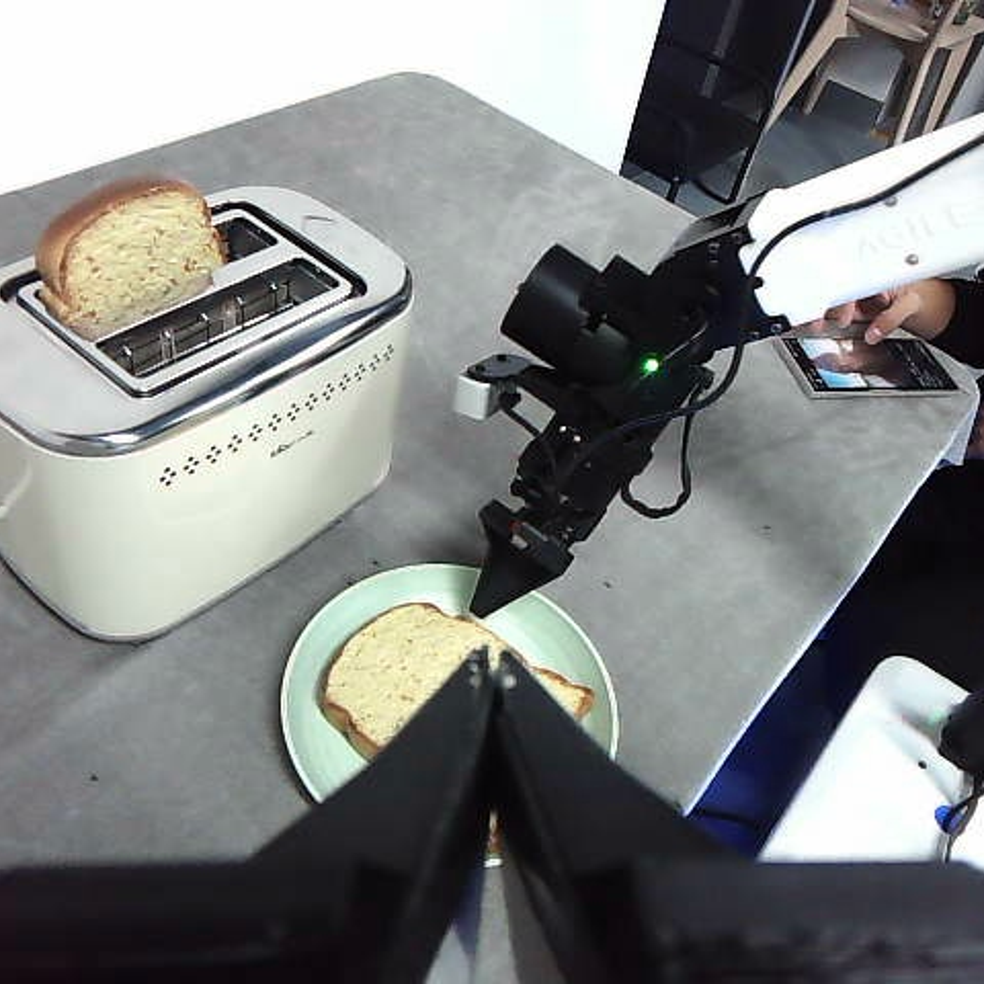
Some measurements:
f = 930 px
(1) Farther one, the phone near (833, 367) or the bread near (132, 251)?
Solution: the phone
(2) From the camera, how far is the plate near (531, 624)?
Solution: 59.8 centimetres
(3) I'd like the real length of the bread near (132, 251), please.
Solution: 10.0 centimetres
